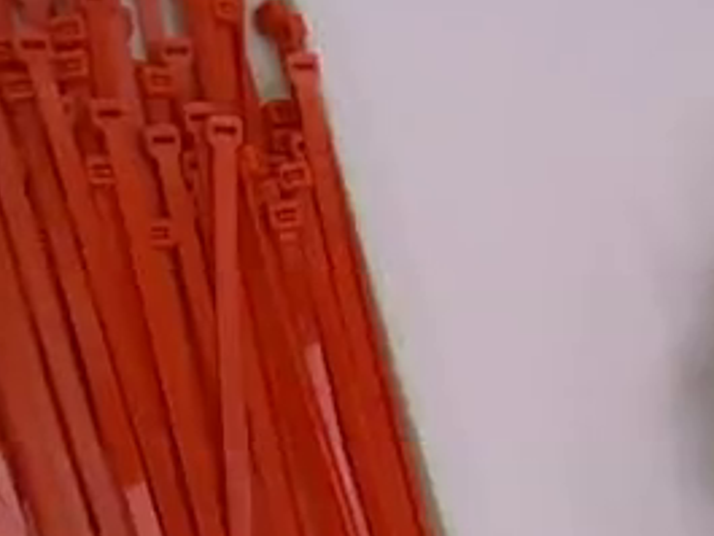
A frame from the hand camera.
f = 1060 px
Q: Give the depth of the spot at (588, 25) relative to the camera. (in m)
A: 0.384 m
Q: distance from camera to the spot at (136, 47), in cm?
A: 31.5 cm
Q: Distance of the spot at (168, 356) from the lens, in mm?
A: 275 mm
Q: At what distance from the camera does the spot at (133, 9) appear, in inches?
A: 12.6 in
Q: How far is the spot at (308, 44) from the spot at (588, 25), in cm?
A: 11.0 cm
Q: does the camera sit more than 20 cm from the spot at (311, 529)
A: Yes
